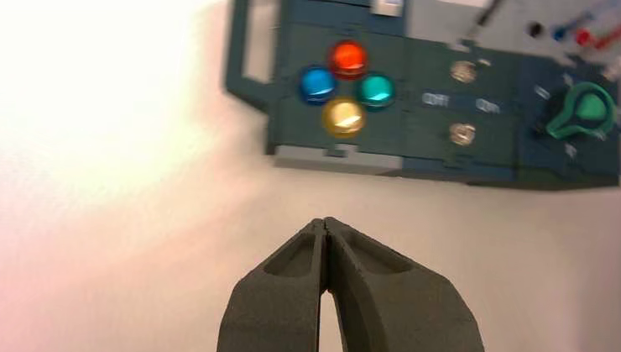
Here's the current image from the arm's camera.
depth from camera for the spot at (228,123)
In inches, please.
14.0 inches.
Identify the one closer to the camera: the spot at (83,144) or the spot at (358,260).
The spot at (358,260).
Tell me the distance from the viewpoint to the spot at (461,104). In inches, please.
12.1 inches.
